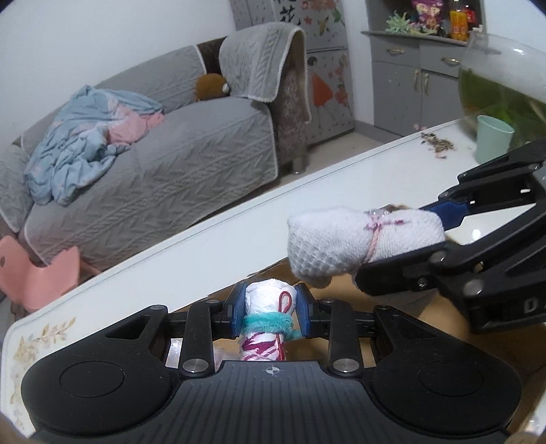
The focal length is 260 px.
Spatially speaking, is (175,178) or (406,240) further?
(175,178)

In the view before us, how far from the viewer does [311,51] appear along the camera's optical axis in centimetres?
110.5

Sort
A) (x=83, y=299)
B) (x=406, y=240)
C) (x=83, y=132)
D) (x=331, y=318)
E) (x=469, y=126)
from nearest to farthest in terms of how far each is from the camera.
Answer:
(x=331, y=318), (x=406, y=240), (x=83, y=299), (x=469, y=126), (x=83, y=132)

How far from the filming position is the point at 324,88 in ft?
4.197

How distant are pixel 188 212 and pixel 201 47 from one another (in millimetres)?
987

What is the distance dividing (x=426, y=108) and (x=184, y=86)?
51.40 inches

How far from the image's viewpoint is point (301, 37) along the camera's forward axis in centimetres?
79.8

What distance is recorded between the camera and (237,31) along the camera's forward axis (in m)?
0.967

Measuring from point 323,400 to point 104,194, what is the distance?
988mm

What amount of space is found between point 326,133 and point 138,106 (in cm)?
109.5

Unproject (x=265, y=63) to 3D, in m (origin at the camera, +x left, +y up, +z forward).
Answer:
(0.025, 0.655, 0.839)

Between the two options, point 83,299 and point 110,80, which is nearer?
point 83,299

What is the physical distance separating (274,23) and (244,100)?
1.277 feet

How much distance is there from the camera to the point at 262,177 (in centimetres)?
112.1

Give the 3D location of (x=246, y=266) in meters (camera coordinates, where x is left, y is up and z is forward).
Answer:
(0.027, -0.038, 0.271)

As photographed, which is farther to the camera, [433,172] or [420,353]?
[433,172]

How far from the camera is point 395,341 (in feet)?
0.224

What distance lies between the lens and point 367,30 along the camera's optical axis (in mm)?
1014

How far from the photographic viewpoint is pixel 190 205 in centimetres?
101.2

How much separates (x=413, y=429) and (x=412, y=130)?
1499 millimetres

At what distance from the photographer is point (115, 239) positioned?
89.0 centimetres

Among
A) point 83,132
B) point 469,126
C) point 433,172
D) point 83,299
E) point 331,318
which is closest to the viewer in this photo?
point 331,318

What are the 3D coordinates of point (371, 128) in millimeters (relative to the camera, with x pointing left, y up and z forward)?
(-634, 659, 1441)
